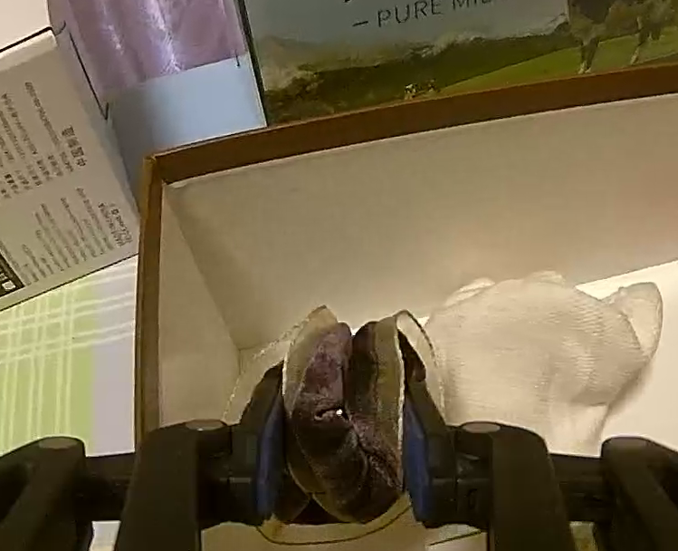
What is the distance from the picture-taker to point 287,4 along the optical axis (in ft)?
0.822

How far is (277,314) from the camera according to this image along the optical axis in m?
0.272

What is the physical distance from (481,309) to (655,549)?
16.1 centimetres

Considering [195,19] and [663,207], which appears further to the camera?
[195,19]

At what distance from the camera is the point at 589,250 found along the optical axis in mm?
268

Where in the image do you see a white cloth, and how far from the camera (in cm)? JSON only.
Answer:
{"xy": [537, 345], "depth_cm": 22.0}

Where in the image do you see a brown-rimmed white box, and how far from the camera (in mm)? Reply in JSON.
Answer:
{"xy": [544, 184], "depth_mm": 231}

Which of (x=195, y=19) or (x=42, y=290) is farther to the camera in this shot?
(x=195, y=19)

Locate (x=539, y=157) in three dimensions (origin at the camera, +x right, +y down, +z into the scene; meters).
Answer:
(0.068, -0.040, 0.220)

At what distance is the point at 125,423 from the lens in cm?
27.4

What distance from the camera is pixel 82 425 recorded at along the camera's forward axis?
0.903 ft

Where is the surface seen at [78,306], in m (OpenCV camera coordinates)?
(-0.127, 0.016, 0.312)

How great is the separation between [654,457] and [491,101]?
0.138 m

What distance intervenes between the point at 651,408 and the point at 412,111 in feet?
0.515

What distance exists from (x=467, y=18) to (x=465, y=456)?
23.2cm

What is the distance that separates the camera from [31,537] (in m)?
0.069

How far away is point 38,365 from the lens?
0.294 metres

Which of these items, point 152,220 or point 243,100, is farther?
point 243,100

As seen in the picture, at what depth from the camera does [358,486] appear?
14.2 centimetres

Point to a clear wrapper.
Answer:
(342, 419)
